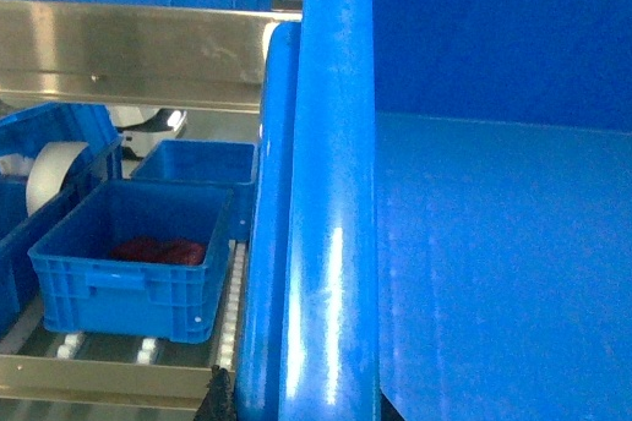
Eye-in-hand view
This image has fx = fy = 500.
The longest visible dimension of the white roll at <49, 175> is seven inches.
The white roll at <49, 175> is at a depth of forty-six inches.
